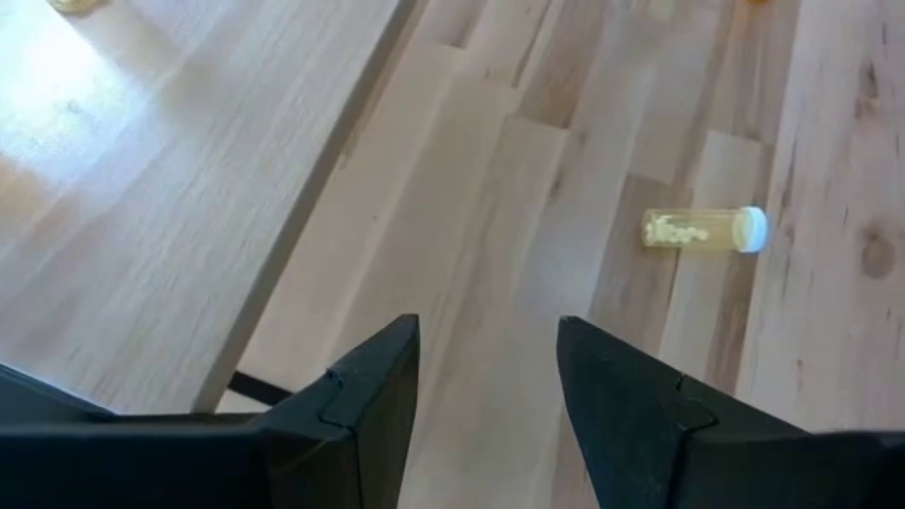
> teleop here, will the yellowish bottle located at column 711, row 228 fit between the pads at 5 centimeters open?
Yes
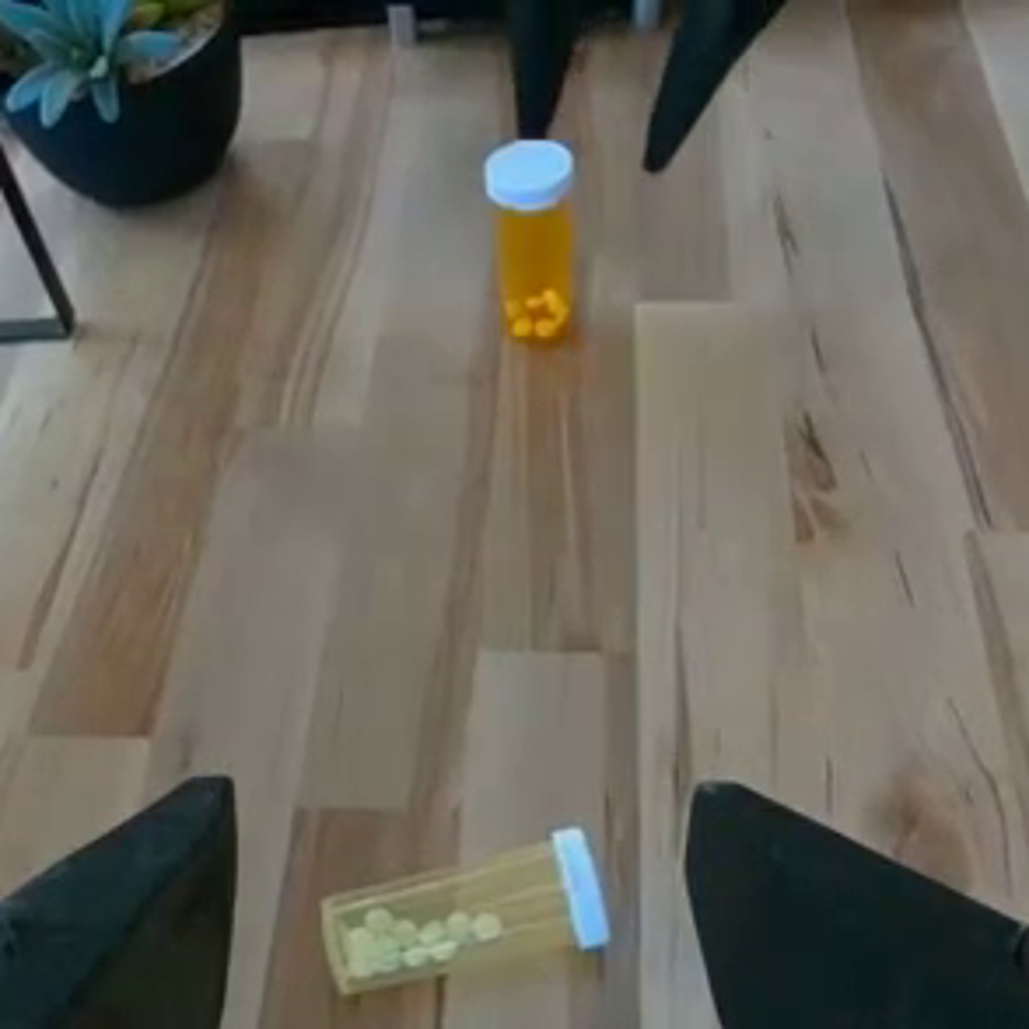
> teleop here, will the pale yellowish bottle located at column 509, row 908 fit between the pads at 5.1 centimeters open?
Yes
